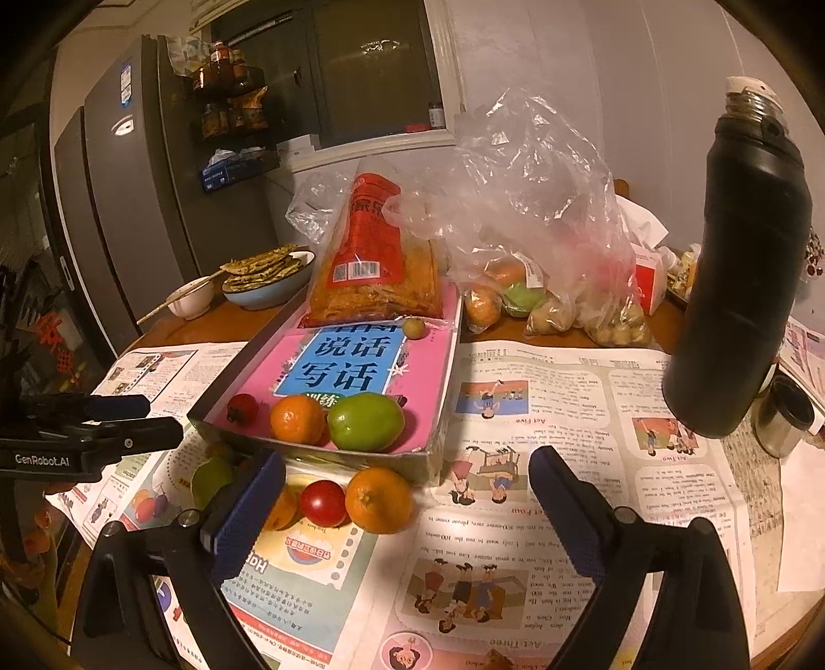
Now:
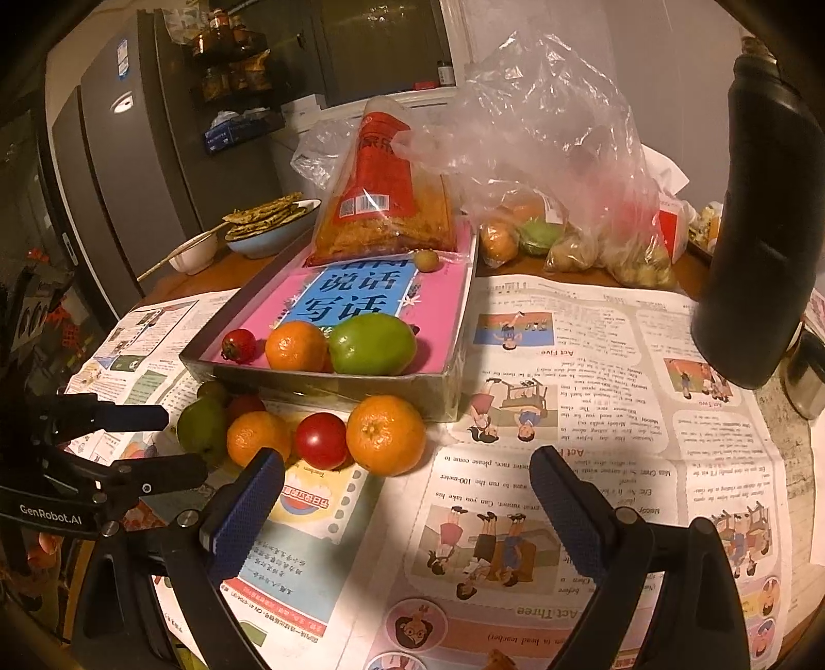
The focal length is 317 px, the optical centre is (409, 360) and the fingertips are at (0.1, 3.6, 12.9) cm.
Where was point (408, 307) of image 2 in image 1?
[397, 377]
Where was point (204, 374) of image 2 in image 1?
[211, 434]
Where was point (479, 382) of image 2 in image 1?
[460, 450]
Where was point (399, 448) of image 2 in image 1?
[390, 512]
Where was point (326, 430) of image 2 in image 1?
[327, 495]
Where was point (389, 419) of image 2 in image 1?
[381, 489]
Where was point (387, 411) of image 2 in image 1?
[379, 482]
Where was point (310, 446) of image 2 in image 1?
[313, 508]
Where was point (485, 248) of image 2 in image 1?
[469, 314]
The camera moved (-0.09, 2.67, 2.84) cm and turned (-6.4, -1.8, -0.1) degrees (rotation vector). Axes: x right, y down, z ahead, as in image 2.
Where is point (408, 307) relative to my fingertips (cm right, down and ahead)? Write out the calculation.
Match in image 1: (397, 377)
Lens distortion: small
With the camera's turn undone = (397, 377) rotated by (6.4, 1.8, 0.1) degrees = (407, 342)
Shift in y = 342 - 307 = 35 px
Pixels from centre = 342 - 360 = -18 px
Depth = (focal length · move down - pixels from centre · move ahead) / shift = (317 · 2.67 - (-18) · 2.84) / 35 = (846.39 - (-51.12)) / 35 = 897.51 / 35 = 25.6 cm
Right of the camera = (x - centre x) · depth / focal length = (408 - 409) · 25.6 / 317 = -0.1 cm
Down from the camera = (y - centre y) · depth / focal length = (307 - 360) · 25.6 / 317 = -4.3 cm
From the fingertips = (right, down, depth) - fingertips = (-0.1, -4.3, 25.6) - (0.1, 3.6, 12.9) = (-0.2, -7.9, 12.7) cm
Between the fingers? no
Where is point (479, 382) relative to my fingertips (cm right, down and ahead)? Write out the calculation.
Match in image 1: (460, 450)
Lens distortion: too large to triangulate
Depth by eye ≈ 20.3 cm
Right of the camera = (x - centre x) · depth / focal length = (479 - 409) · 20.3 / 317 = 4.5 cm
Down from the camera = (y - centre y) · depth / focal length = (382 - 360) · 20.3 / 317 = 1.4 cm
From the fingertips = (right, down, depth) - fingertips = (4.5, 1.4, 20.3) - (0.1, 3.6, 12.9) = (4.4, -2.2, 7.4) cm
Between the fingers? no
